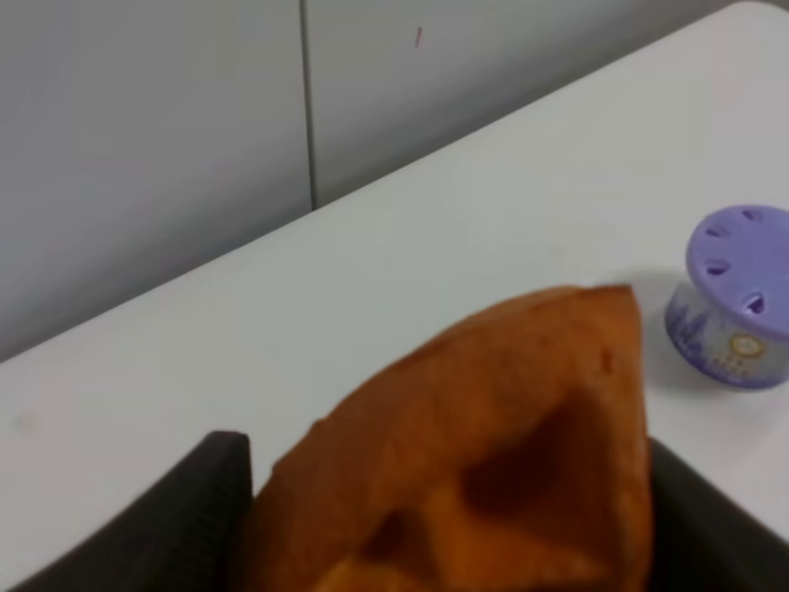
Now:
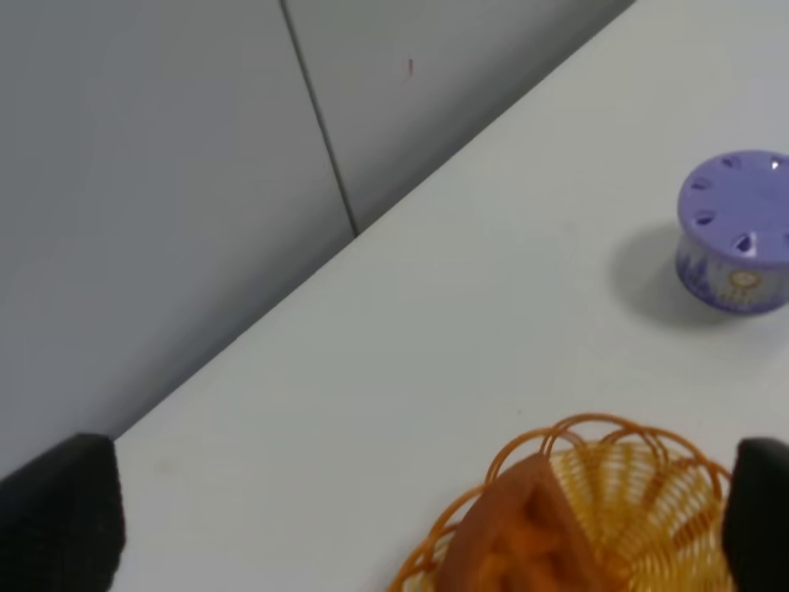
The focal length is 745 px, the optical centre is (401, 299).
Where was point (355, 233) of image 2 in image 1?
[313, 207]
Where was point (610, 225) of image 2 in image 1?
[599, 260]
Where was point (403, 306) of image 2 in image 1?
[354, 299]
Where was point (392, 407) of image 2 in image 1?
[318, 411]
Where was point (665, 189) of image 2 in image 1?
[662, 235]
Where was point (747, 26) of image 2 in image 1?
[770, 91]
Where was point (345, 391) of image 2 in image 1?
[267, 382]
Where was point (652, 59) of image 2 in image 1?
[668, 101]
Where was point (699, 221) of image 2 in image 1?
[710, 270]
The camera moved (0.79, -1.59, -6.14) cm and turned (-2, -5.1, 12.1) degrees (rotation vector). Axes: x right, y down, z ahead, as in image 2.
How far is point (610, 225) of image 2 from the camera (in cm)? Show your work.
In image 1: (599, 260)
Lens distortion: small
Corrected for the turn = (599, 260) rotated by (2, 5.1, -12.1) degrees = (656, 184)
Shift in x = 656 - 610 = 46 px
Pixels from centre = 656 - 401 = 255 px
Depth = (focal length × move right - pixels from centre × move ahead) / shift = (745 × 0.79 - 255 × (-6.14)) / 46 = (588.55 - (-1565.7)) / 46 = 2154.25 / 46 = 46.8 cm
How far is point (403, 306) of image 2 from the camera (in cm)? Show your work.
In image 1: (354, 299)
Lens distortion: small
Corrected for the turn = (354, 299) rotated by (2, 5.1, -12.1) degrees = (418, 276)
Shift in y = 276 - 306 = -30 px
Pixels from centre = 276 - 299 = -23 px
Depth = (focal length × move down - pixels from centre × move ahead) / shift = (745 × (-1.59) - (-23) × (-6.14)) / (-30) = (-1184.55 - 141.22) / (-30) = -1325.77 / (-30) = 44.2 cm
